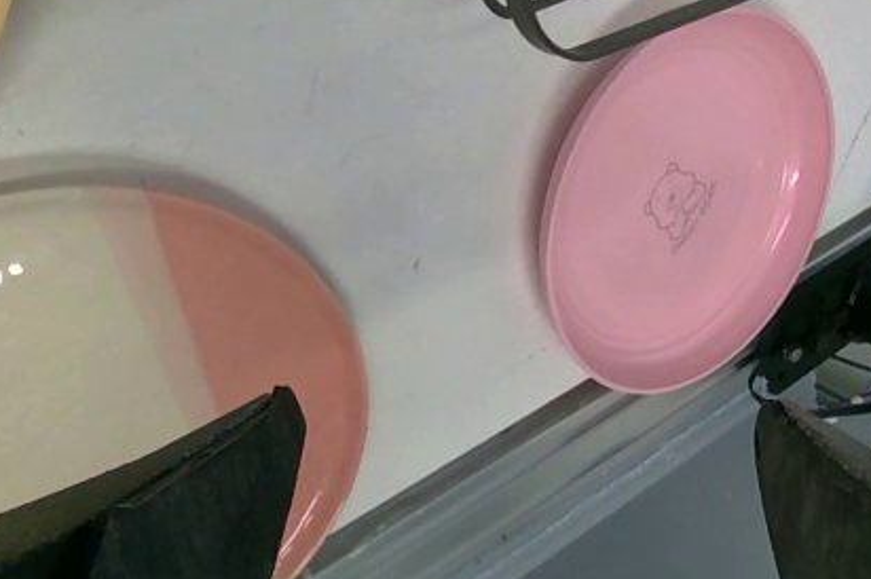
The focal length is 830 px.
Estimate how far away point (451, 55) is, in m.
0.328
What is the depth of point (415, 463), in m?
0.400
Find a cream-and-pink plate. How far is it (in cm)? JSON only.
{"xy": [77, 324], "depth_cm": 27.6}
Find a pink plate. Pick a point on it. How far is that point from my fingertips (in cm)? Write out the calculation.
Where the fingertips would meet: at (526, 412), depth ~ 14.9 cm
Pink plate: at (692, 176), depth ~ 43.4 cm
Forward = object depth - fingertip depth = 43.4 - 14.9 = 28.5 cm
Right of the fingertips ~ 7.6 cm
Down from the fingertips ~ -9.0 cm
Total distance = sqrt(forward**2 + right**2 + down**2) = sqrt(28.5**2 + 7.6**2 + (-9.0)**2) = 30.8 cm
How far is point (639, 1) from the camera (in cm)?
37.3
